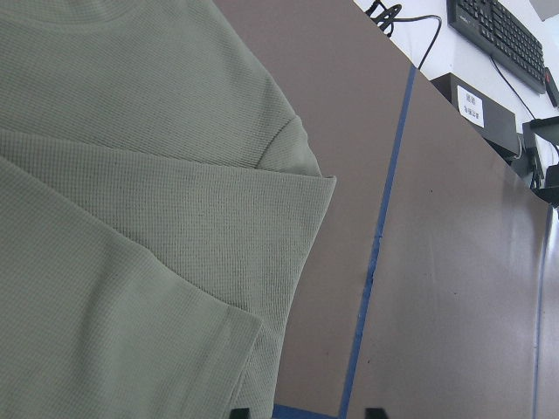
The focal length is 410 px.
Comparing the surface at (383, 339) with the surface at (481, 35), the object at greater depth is the surface at (481, 35).
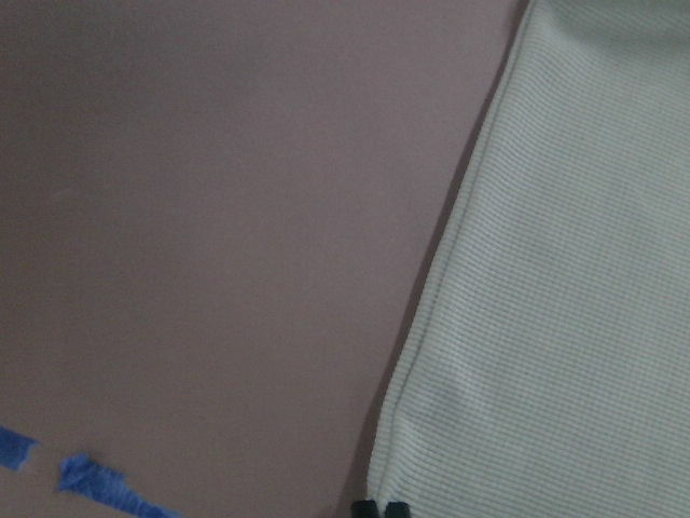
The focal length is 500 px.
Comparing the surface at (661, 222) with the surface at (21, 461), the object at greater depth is the surface at (661, 222).
